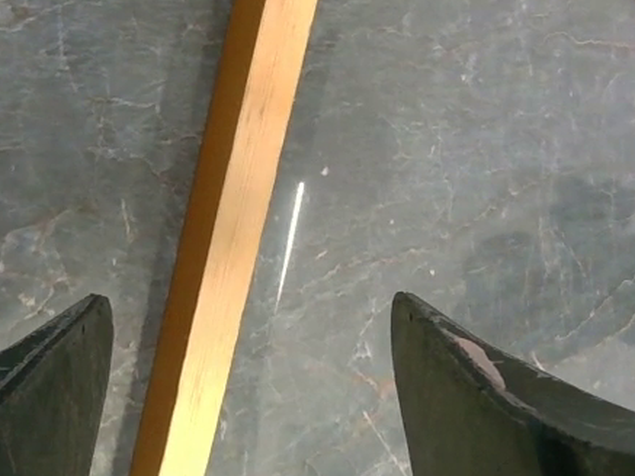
(1) Estimate the camera's range to pixel (51, 211).
Solution: 6.3 inches.
(2) Distance of pixel (51, 211) relative to pixel (5, 421)?
Solution: 3.5 inches.
(3) From the camera, how far is pixel (163, 277)?
Solution: 7.1 inches.
